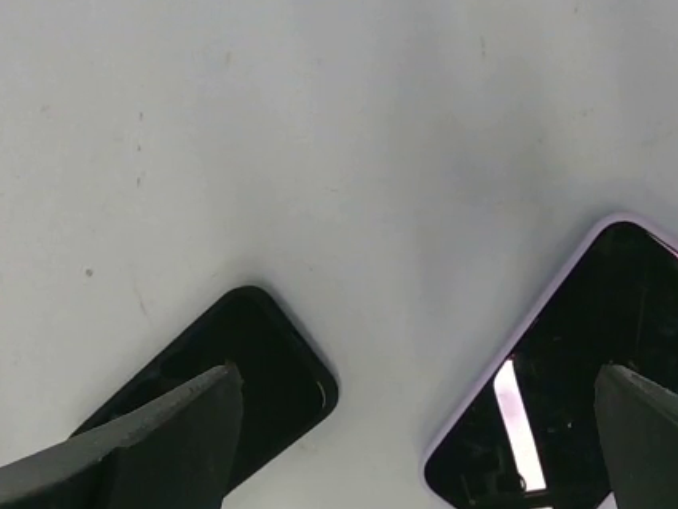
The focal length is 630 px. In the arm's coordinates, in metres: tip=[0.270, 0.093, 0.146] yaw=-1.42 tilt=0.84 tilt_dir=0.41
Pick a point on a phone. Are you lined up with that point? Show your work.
Phone: pixel (516, 460)
Going straight down, the gripper lands at: (504, 319)
Error right in the picture: about 0.007 m
Error up in the picture: about -0.062 m
Picture right, in the arm's axes = (cos(yaw), sin(yaw)) = (cos(-1.42), sin(-1.42)) = (0.150, -0.989)
Picture up, in the arm's axes = (-sin(yaw), cos(yaw)) = (0.989, 0.150)
Move = error right * picture right + error up * picture up = 0.007 * (0.150, -0.989) + (-0.062) * (0.989, 0.150) = (-0.060, -0.016) m
Goal = tip + move = (0.270, 0.093) + (-0.060, -0.016) = (0.210, 0.077) m
Length of the move = sqrt((-0.060)^2 + (-0.016)^2) = 0.062 m
Lined up (within 0.02 m)? 0.062 >= 0.02, so no
